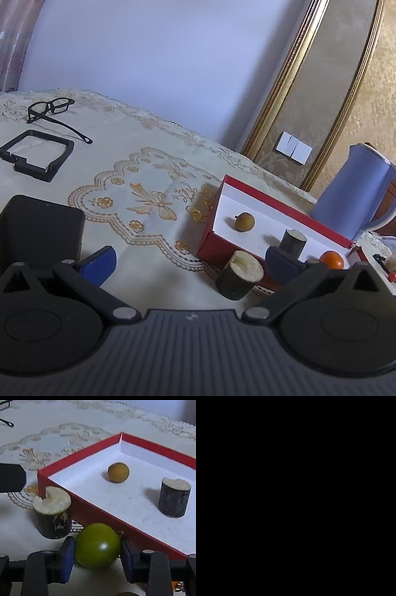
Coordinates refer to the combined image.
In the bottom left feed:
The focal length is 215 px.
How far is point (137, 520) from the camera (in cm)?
22.0
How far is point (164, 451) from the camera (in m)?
0.32
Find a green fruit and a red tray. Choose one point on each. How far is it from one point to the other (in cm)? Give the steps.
Green fruit: at (97, 545), depth ≈ 12.7 cm
Red tray: at (88, 513), depth ≈ 18.8 cm
Offset across the image ≈ 1.5 cm
Depth offset = 18.8 − 12.7 = 6.1 cm
Distance = √(offset across the image² + depth offset²) = √(1.5² + 6.1²) = 6.3 cm
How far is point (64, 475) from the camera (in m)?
0.25
